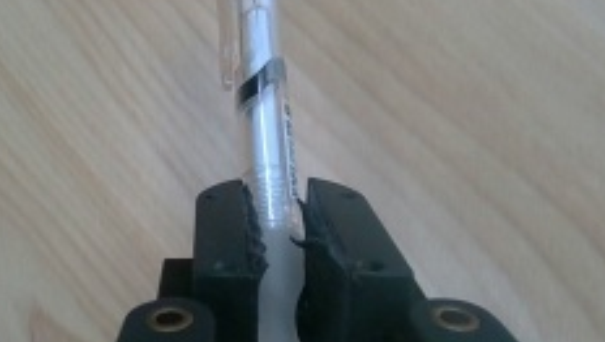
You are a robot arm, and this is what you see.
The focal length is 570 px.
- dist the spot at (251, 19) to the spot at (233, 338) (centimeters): 7
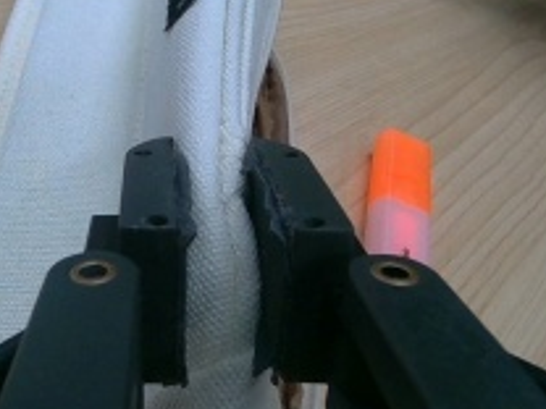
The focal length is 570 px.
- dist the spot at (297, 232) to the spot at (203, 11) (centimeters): 8
